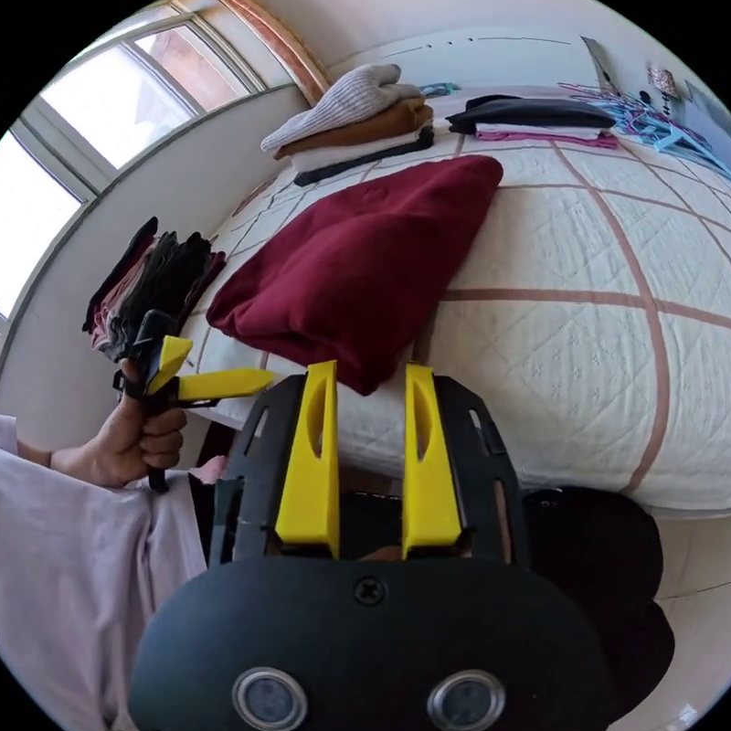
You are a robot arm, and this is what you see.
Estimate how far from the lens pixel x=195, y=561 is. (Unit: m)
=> Close to 0.161 m.
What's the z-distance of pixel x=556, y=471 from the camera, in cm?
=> 15.4 cm or so.
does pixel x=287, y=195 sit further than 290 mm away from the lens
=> Yes.
